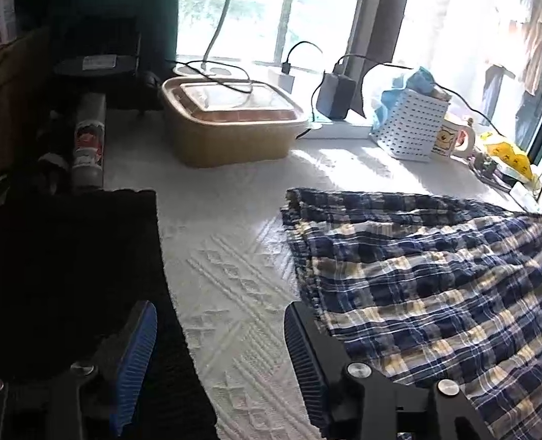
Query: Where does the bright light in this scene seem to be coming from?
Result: The windows at the back
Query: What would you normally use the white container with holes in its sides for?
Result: Holding or storing small items
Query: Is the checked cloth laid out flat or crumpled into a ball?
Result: Laid out flat
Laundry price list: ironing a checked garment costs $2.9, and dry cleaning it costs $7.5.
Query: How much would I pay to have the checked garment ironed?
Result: Ironing the checked garment costs $2.9.
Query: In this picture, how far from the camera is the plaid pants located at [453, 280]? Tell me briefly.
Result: Depth: 24.5 centimeters.
